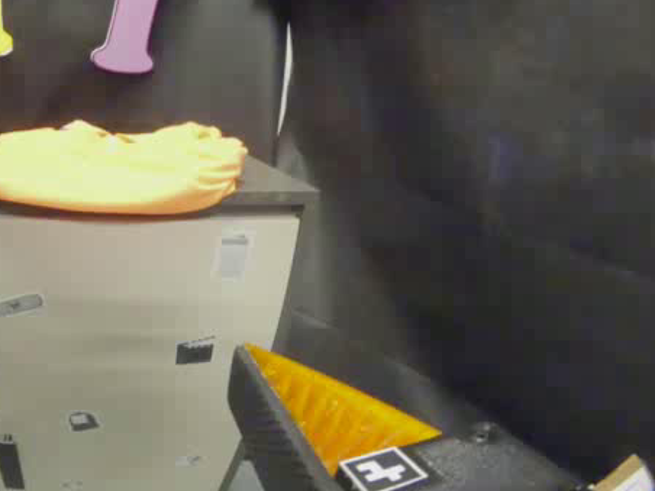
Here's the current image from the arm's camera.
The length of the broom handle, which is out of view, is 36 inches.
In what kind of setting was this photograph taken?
The setting is an indoor space with dark coverings in the background.
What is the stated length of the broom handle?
36 inches.
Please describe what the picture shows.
A bundled, pale orange item rests on top of a light-coloured cabinet with small stickers on its front, while a gripper with an orange inner surface extends into view before a dark backdrop.
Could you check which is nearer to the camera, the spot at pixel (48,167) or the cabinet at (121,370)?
The spot at pixel (48,167)
